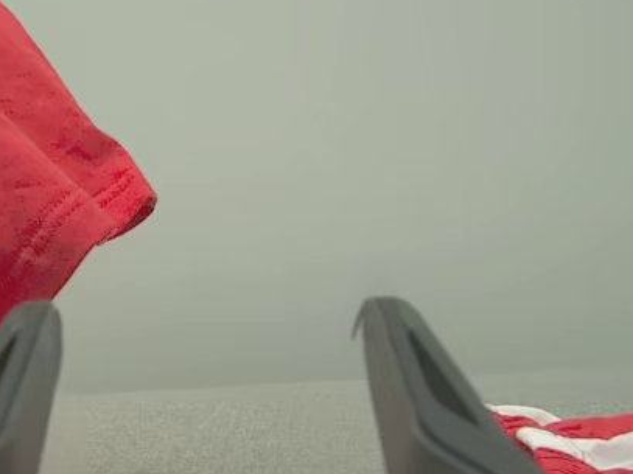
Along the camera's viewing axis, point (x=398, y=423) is 0.092 m out.
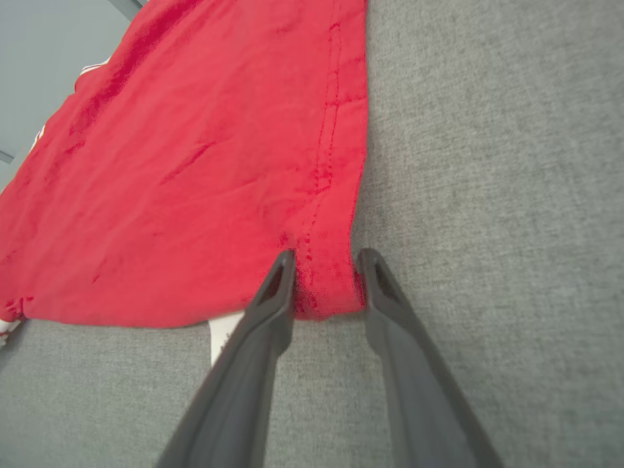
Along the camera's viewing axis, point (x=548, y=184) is 0.085 m out.
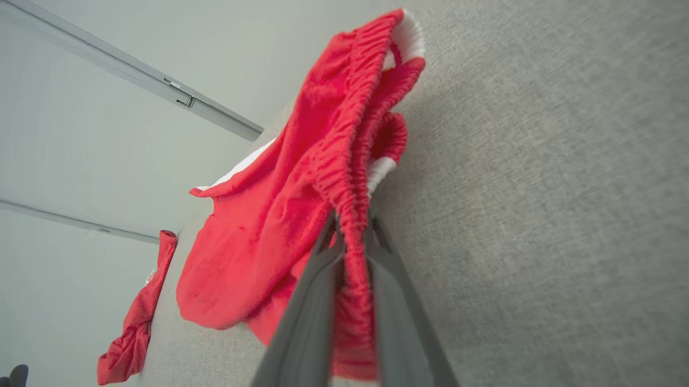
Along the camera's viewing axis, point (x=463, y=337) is 0.096 m out.
